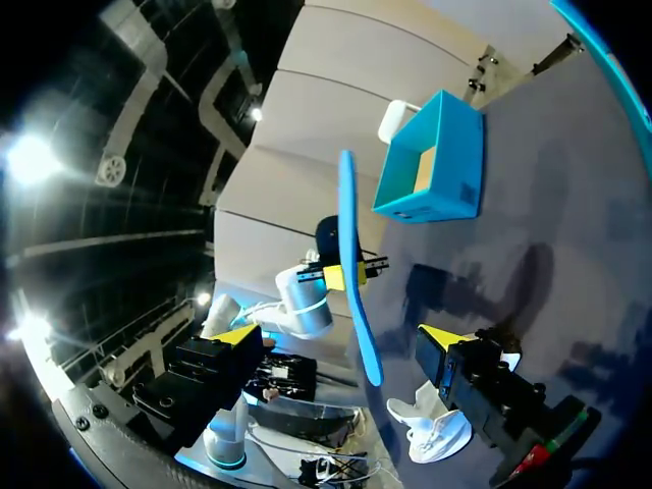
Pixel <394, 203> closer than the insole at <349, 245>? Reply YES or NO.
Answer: NO
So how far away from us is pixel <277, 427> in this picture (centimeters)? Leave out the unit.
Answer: 210.4
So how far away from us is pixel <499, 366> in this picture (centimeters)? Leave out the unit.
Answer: 5.2
